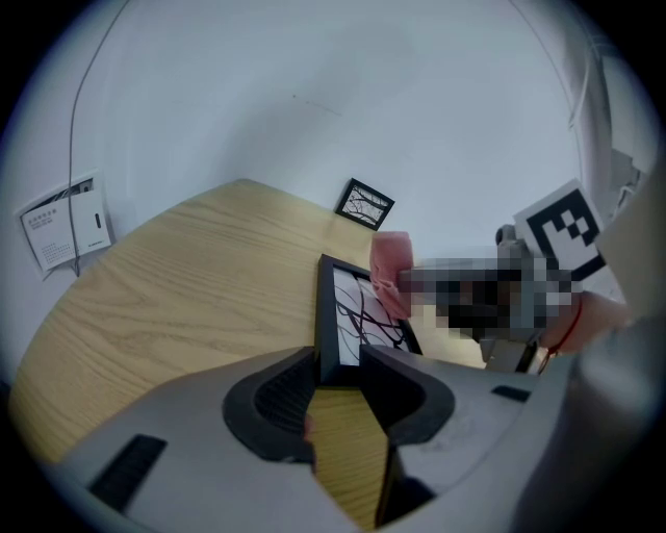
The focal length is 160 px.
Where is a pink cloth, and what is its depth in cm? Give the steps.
Pixel: (391, 247)
Endpoints: (391, 232), (391, 315)
Span in the image = 315 - 232 = 83 px
Actual span ≈ 9.6 cm
Distance = focal length * actual span / span in the image = 160 * 9.6 / 83 = 18.5 cm
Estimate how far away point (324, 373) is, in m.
0.102
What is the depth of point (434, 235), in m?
0.526
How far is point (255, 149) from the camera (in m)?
0.328
